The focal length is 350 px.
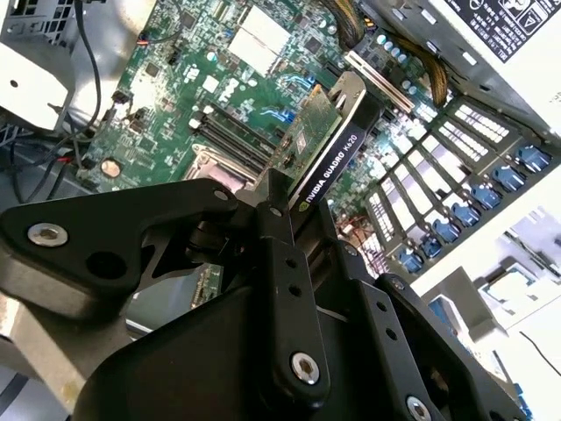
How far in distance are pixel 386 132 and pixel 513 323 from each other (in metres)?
0.411

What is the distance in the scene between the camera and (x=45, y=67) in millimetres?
265

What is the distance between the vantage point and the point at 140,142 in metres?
0.375

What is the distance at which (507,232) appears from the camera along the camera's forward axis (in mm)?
434

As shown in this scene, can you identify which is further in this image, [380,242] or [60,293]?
[380,242]

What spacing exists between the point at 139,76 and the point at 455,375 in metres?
0.359

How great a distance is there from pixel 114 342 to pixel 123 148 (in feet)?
1.164

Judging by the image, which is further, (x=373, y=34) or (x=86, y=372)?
(x=373, y=34)

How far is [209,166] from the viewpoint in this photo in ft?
1.271

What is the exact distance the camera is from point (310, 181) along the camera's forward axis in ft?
0.438

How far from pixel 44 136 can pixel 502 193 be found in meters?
0.449

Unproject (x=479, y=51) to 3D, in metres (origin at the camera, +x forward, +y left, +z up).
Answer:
(0.195, -0.114, 0.090)

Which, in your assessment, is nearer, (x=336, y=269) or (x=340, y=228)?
(x=336, y=269)

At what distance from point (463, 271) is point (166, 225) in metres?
0.436

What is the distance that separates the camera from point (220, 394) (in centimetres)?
6.0

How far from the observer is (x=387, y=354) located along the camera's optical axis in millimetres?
73

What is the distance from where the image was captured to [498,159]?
267mm

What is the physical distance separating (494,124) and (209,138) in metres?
0.268

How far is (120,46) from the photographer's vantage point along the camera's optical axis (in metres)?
0.337

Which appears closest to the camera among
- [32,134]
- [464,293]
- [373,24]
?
[373,24]

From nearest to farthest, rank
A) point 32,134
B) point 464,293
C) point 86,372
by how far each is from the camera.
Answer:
point 86,372 < point 32,134 < point 464,293

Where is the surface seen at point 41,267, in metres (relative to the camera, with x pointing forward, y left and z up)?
(0.061, 0.042, -0.010)

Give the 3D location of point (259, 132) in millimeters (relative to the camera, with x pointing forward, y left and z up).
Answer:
(369, 22, 82)
